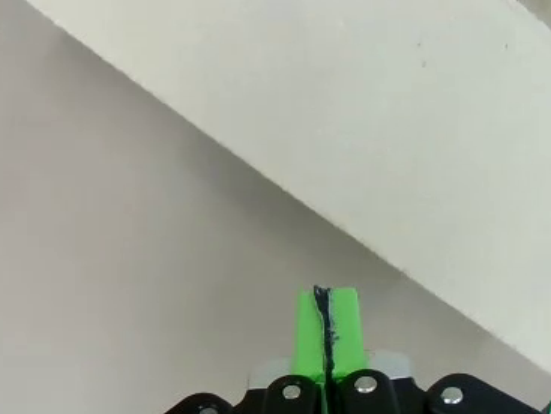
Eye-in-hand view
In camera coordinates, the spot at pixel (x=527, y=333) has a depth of 24.1 centimeters.
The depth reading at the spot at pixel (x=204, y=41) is 21.7 centimeters.
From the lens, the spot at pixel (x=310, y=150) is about 22.5 centimeters away.
